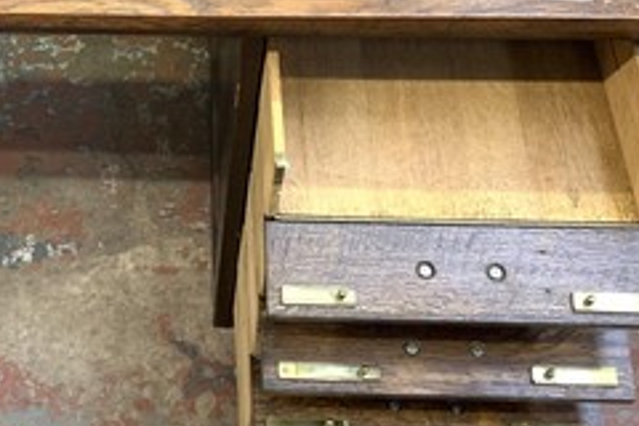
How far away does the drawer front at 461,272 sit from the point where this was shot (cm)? Its depth is about 166.6 centimeters.
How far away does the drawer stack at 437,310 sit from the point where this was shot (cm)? Its depth is about 165.1 centimeters.
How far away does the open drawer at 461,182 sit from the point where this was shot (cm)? Its depth is about 172.0 centimeters.
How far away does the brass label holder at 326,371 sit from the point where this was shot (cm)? Its depth is about 171.1 centimeters.
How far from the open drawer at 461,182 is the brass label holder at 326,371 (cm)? That's roughly 22.6 centimeters.
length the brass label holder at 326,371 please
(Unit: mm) It's about 95 millimeters long.
